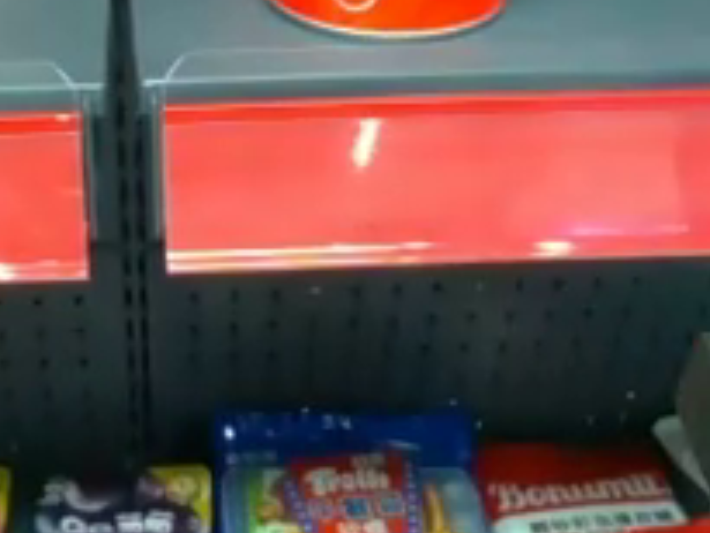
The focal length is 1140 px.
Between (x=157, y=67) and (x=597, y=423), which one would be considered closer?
(x=157, y=67)

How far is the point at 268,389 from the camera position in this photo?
73.9cm

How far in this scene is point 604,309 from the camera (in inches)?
30.34

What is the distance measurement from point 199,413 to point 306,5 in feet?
1.523

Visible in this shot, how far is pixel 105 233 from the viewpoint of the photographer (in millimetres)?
281

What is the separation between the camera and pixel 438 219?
28.7 centimetres

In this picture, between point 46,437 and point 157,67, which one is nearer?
point 157,67

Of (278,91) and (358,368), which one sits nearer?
(278,91)

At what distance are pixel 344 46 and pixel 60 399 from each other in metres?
0.474

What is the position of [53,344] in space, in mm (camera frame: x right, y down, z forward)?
(-191, 48, 694)

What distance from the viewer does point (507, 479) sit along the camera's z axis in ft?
2.466

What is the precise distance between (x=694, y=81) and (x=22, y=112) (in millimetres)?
161

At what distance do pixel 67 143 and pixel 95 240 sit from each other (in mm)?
26

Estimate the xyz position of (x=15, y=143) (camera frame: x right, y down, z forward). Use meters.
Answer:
(-0.081, -0.030, 0.265)

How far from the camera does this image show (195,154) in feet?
0.896

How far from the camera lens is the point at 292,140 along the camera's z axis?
0.277 metres

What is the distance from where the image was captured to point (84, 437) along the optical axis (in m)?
0.725

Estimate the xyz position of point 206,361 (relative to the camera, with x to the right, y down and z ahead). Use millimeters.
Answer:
(-97, 62, 722)

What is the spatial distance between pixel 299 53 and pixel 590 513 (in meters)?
0.490

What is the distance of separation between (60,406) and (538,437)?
0.331 metres

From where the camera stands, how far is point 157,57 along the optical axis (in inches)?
11.30
